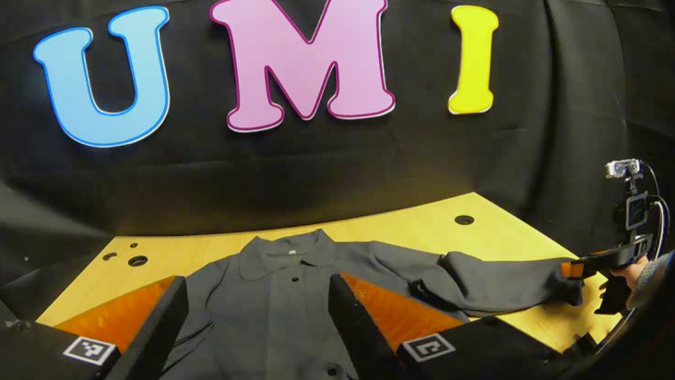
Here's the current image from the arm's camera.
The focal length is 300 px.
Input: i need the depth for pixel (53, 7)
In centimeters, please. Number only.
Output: 28.2
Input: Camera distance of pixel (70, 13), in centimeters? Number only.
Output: 30.9
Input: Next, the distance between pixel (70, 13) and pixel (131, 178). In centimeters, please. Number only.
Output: 47.2
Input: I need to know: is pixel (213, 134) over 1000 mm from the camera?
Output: No
